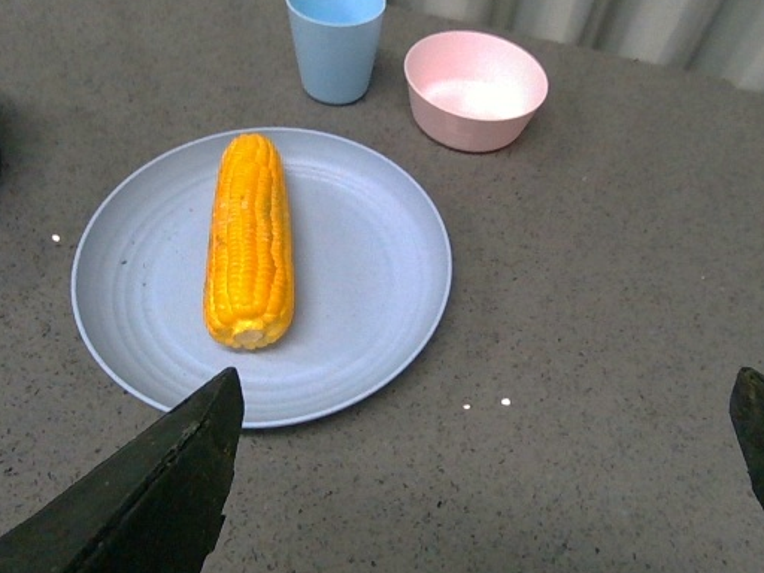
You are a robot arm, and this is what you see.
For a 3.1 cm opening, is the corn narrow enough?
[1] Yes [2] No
2
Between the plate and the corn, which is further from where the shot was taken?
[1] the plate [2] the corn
1
